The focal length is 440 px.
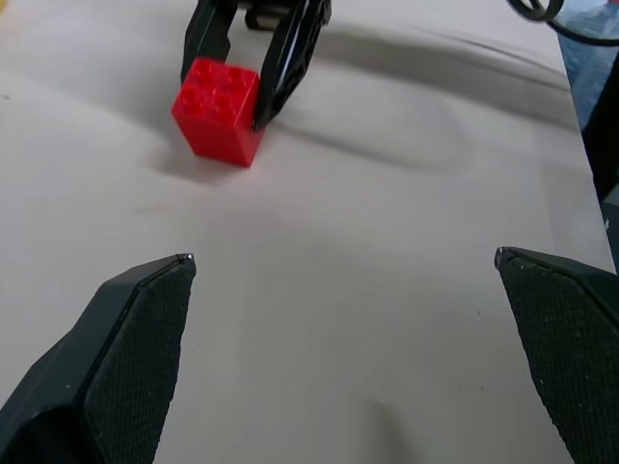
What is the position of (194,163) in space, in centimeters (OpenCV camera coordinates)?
(-6.1, -3.7, 23.4)

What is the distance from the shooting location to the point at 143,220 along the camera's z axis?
20.6 cm

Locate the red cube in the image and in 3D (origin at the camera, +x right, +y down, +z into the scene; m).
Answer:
(216, 109), at (-0.042, -0.055, 0.198)

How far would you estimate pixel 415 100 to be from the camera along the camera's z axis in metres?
0.293

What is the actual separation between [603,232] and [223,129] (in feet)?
0.666

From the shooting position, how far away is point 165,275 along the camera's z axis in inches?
3.30

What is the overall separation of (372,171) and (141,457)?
0.646 ft

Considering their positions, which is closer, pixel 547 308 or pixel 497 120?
pixel 547 308

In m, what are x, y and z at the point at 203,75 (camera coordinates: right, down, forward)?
(-0.049, -0.072, 0.202)

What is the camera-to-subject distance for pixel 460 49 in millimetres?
342

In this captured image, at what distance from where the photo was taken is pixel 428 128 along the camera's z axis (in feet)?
0.904

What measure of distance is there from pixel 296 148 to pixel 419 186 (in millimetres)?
71

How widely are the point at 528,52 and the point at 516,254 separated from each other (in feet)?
1.058

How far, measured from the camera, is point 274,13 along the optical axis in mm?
239

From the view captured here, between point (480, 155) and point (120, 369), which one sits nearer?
point (120, 369)

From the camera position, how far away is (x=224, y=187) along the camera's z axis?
22.6 cm

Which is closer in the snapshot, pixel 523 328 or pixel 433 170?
pixel 523 328

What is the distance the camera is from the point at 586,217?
238 mm
